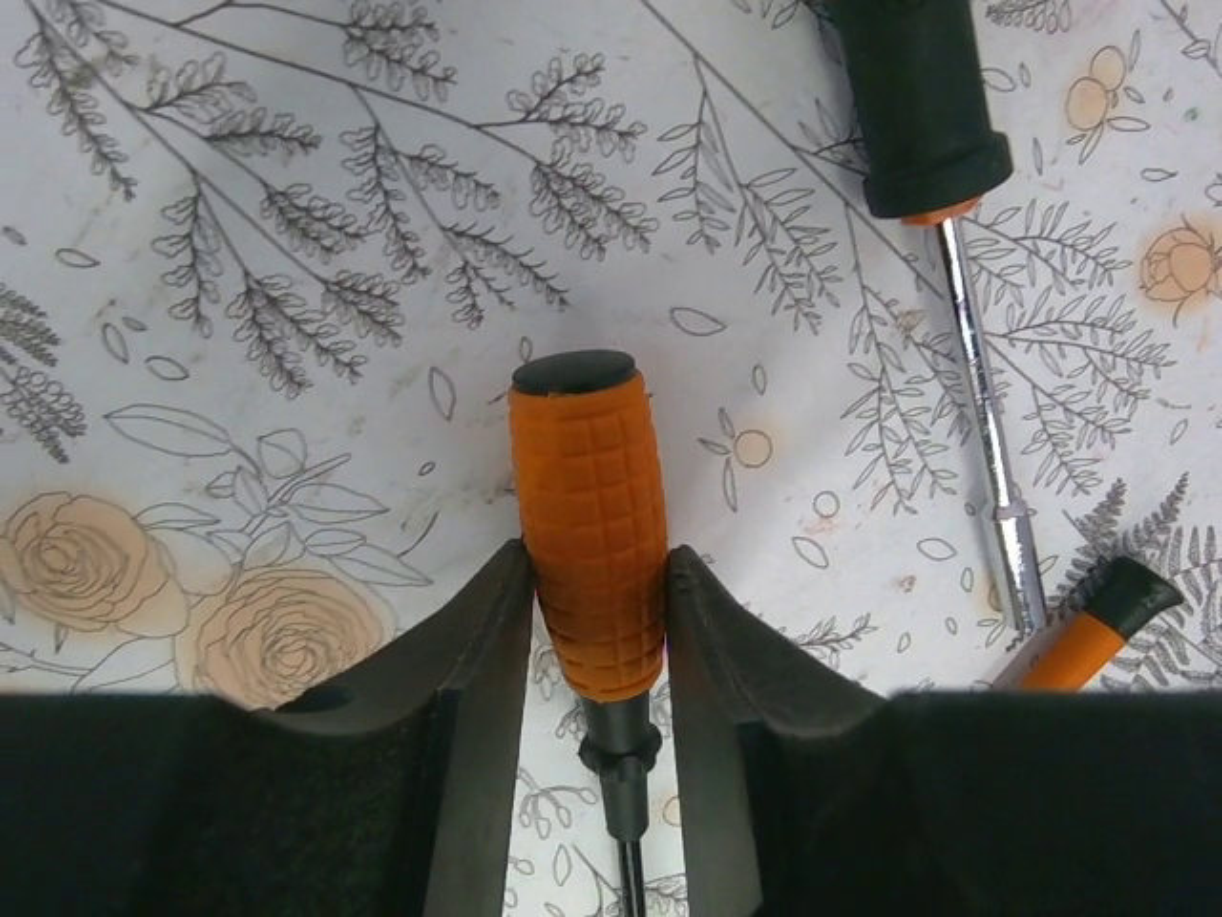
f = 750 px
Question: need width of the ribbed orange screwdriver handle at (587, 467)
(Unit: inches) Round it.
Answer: 1 inch.

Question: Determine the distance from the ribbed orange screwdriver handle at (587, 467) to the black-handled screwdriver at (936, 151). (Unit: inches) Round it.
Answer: 3 inches.

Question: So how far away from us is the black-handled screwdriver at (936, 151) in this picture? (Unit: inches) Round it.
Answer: 5 inches.

